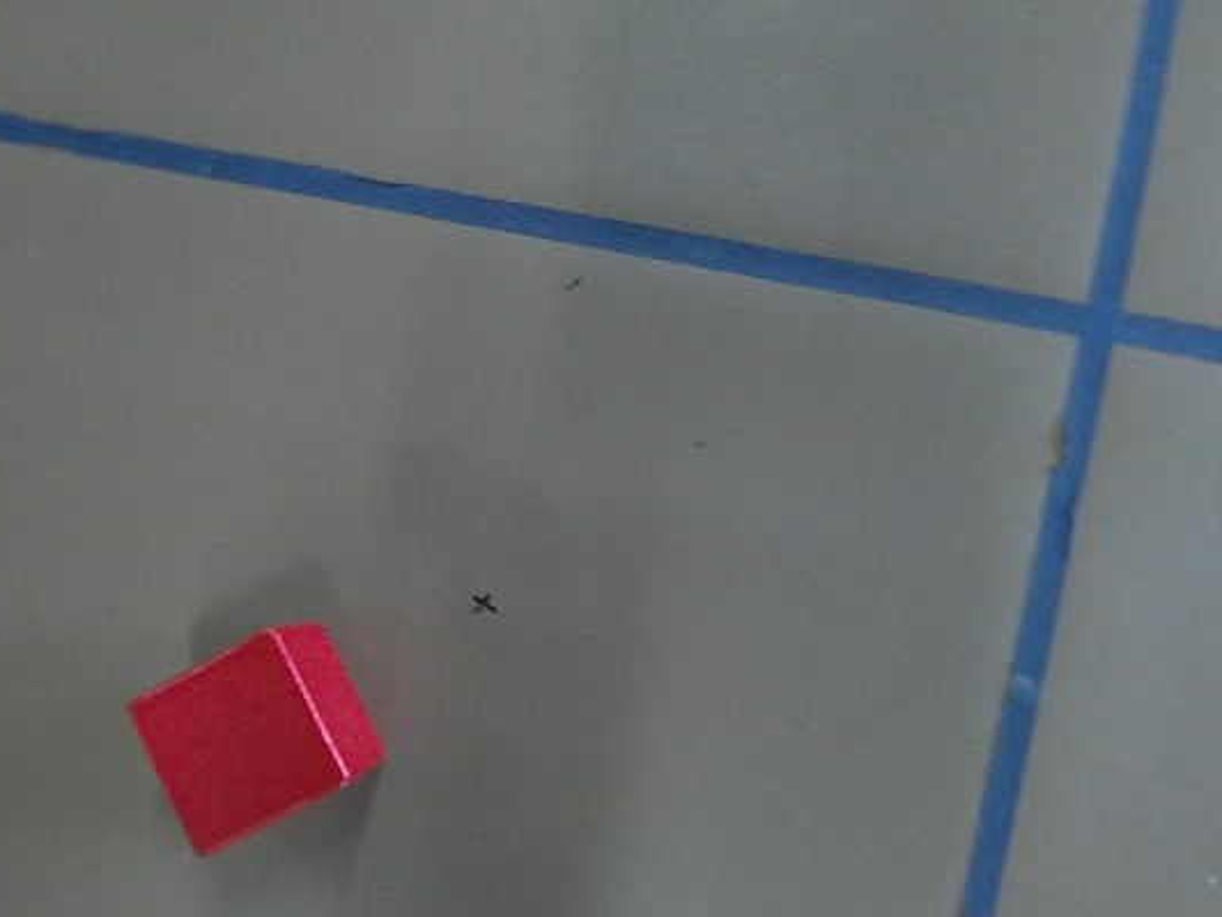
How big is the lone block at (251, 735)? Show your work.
True span ≈ 6.6 cm
Endpoints: (160, 781), (355, 683)
Span in the image = √((355 - 160)² + (781 - 683)²) = 218 px
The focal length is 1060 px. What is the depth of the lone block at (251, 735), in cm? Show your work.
Depth = focal length × true span / span in the image = 1060 × 6.6 / 218 = 32.1 cm
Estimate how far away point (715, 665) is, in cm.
33.2
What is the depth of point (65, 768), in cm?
35.5
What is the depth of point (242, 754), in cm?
29.6
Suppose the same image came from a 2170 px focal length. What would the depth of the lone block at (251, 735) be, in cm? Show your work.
Depth = focal length × true span / span in the image = 2170 × 6.6 / 218 = 65.7 cm
